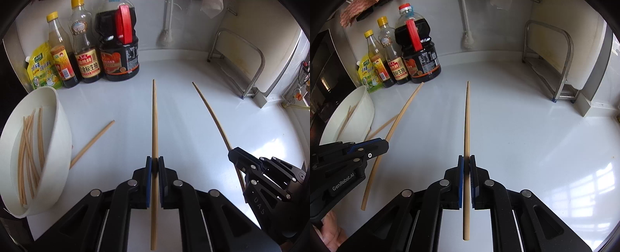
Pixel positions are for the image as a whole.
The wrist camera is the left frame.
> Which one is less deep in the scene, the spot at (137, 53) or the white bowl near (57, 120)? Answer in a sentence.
In the depth comparison of the spot at (137, 53) and the white bowl near (57, 120), the closer one is the white bowl near (57, 120).
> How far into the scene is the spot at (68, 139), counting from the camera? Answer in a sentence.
Relative to the camera, the spot at (68, 139) sits at a depth of 16.7 centimetres.
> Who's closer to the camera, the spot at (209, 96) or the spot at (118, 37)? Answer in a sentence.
Between the spot at (209, 96) and the spot at (118, 37), the one more in the foreground is the spot at (118, 37).
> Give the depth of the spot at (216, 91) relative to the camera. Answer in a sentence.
Looking through the camera, the spot at (216, 91) is about 29.3 centimetres away.
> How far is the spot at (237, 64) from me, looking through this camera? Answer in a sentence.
The distance from the camera to the spot at (237, 64) is 26.6 centimetres.
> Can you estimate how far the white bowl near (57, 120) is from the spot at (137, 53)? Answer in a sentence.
As the crow flies, the spot at (137, 53) to the white bowl near (57, 120) is 24.2 centimetres.
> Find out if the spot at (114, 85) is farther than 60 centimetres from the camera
No
